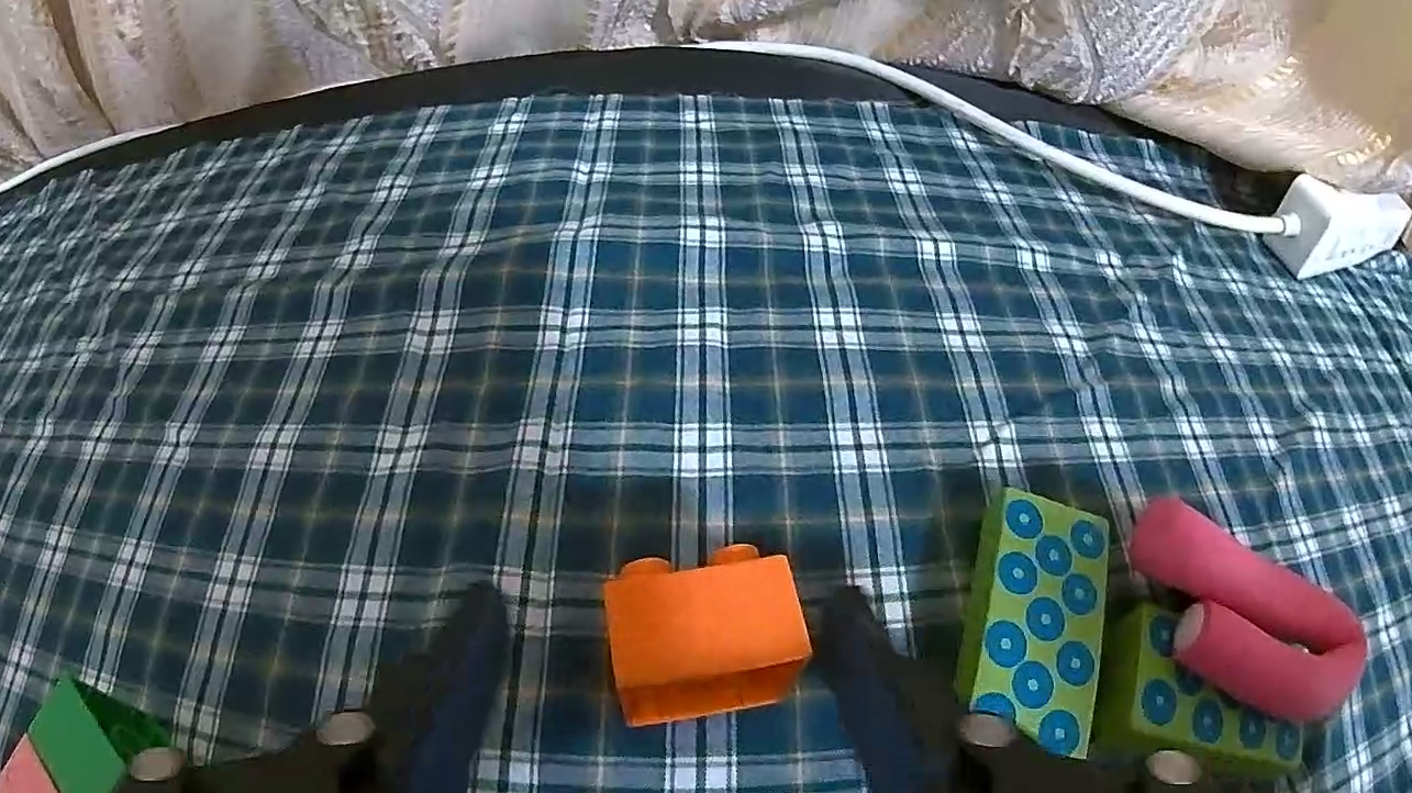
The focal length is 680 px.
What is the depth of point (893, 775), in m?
0.077
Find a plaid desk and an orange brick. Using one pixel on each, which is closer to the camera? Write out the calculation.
Plaid desk: pixel (552, 357), depth ~ 17.7 cm
Orange brick: pixel (708, 643), depth ~ 10.2 cm
Compare the depths: 10.2 < 17.7
Answer: orange brick
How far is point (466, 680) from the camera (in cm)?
9.2
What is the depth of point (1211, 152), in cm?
24.0
